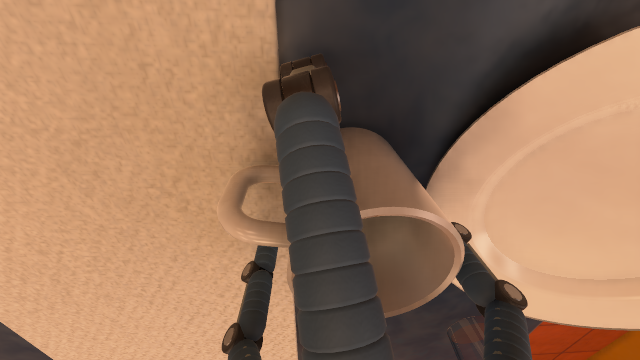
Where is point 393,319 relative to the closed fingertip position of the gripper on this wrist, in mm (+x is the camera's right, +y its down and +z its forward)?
(81, 175, 122)

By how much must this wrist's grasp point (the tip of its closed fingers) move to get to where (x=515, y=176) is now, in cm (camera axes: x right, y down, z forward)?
(13.4, -0.2, 0.2)

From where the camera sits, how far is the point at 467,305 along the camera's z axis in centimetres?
29.0

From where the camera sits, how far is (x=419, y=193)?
0.318 feet

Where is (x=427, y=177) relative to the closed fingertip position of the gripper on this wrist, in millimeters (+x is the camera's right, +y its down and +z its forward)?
(71, -1, 6)

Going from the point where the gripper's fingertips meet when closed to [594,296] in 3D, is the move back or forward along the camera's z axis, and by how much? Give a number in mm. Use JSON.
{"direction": "forward", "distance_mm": 32}

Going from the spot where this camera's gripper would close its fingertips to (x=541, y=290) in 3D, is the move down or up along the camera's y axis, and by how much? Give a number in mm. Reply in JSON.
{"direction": "down", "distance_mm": 102}

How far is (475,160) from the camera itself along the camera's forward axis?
0.166 meters

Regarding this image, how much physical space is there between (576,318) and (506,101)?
23.3 centimetres

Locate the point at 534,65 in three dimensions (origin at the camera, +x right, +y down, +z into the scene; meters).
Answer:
(0.127, -0.068, 0.141)

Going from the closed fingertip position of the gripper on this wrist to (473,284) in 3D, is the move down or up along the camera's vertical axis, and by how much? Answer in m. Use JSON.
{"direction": "down", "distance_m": 0.054}

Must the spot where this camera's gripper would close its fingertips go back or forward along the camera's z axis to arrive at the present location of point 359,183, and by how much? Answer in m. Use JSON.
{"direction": "back", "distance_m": 0.079}

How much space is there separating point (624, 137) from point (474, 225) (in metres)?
0.102

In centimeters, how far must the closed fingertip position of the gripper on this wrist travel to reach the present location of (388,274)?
7.3

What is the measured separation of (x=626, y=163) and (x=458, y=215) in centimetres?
10.2

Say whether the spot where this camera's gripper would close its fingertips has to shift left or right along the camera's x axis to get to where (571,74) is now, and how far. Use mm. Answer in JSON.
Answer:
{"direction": "right", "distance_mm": 121}

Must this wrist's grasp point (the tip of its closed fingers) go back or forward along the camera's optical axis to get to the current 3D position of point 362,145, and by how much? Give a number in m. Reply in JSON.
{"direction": "back", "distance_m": 0.049}

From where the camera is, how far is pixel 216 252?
0.673 ft

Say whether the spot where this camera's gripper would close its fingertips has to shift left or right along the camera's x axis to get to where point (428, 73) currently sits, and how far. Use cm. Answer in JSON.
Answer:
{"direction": "right", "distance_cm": 5.3}

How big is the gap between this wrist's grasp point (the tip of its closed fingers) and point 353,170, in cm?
7.0
